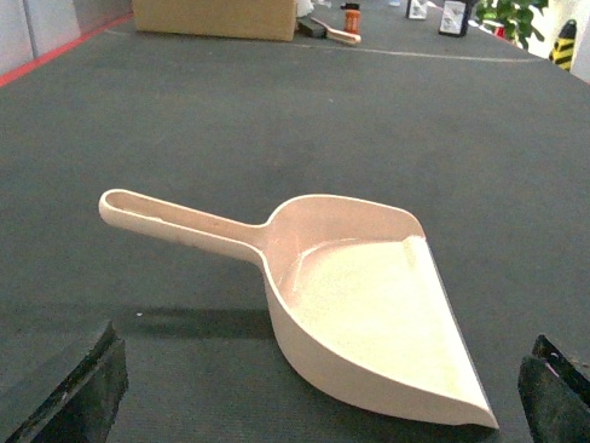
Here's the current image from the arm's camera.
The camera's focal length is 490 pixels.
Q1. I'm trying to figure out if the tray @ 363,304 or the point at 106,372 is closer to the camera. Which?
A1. point at 106,372

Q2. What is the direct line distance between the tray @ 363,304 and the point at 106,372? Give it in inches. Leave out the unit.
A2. 13.6

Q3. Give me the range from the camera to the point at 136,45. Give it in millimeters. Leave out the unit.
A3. 1234

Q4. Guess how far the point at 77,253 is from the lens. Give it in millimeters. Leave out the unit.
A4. 462

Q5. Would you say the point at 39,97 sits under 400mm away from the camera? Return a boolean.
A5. false

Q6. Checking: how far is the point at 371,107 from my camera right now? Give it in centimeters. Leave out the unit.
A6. 92.4

